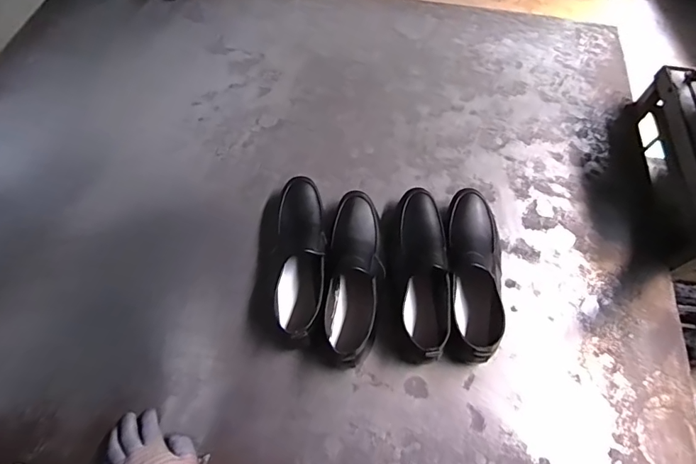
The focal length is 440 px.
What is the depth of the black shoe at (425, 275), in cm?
72.8
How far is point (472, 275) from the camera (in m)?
0.691
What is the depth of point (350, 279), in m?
0.686
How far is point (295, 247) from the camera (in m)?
0.698
